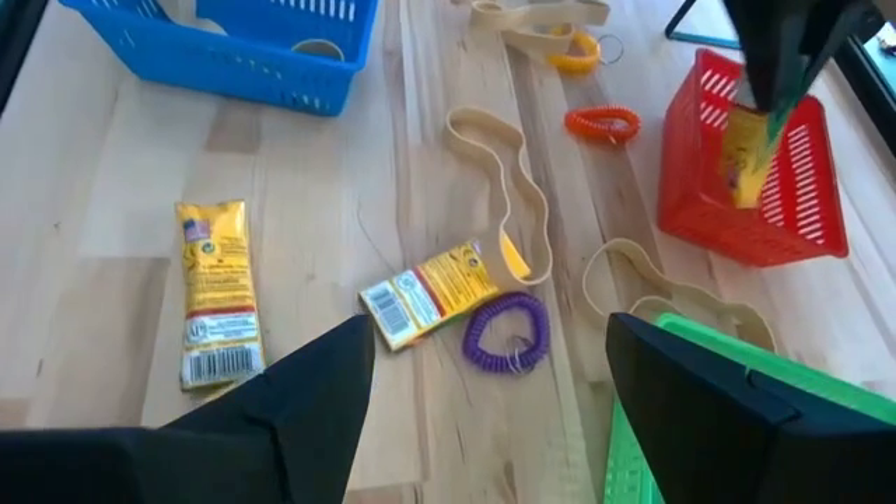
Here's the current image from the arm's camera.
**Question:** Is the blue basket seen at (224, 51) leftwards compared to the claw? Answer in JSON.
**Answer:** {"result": true}

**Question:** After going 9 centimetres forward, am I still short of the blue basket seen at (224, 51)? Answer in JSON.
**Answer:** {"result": true}

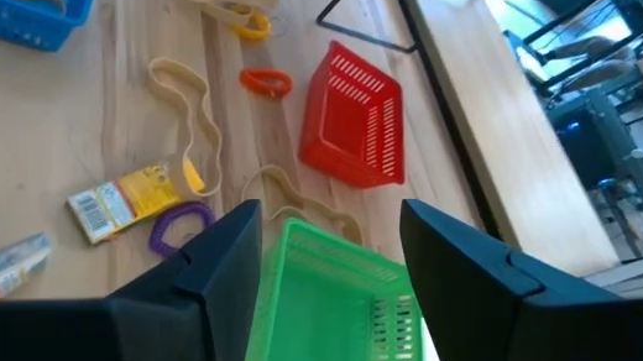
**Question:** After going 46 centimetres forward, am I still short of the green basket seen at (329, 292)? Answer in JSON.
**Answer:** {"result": false}

